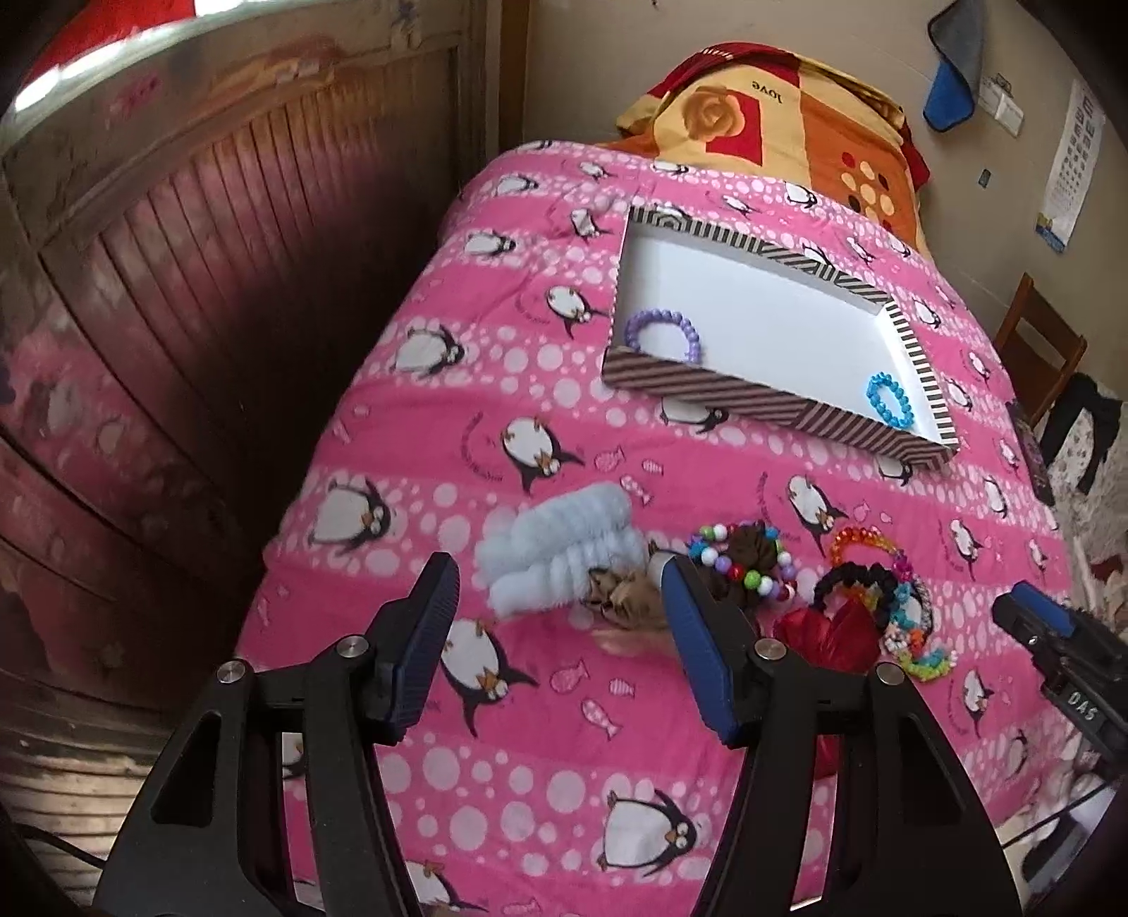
If the robot picked up the striped tray @ 628,367, which way would it have to carry it in the image to reach the fluffy pale scrunchie, down or up?
Down
Estimate the width of the fluffy pale scrunchie: is it below 3 cm?
No
Which way does the striped tray @ 628,367 need to move relative to the camera to reach the fluffy pale scrunchie, farther or closer?
Closer
